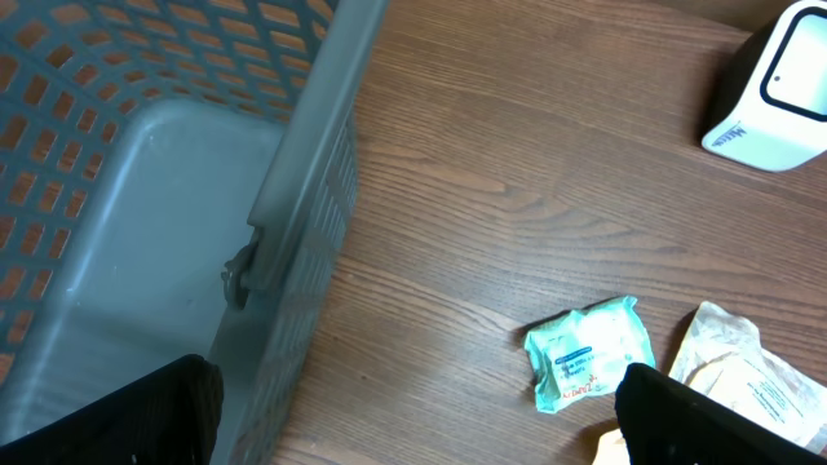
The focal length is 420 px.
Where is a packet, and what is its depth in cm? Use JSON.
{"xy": [584, 346], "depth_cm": 36.6}
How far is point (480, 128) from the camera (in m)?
0.428
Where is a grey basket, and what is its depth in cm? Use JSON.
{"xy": [171, 169], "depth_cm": 39.6}
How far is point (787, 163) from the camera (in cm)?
39.3
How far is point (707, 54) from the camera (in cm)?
44.0
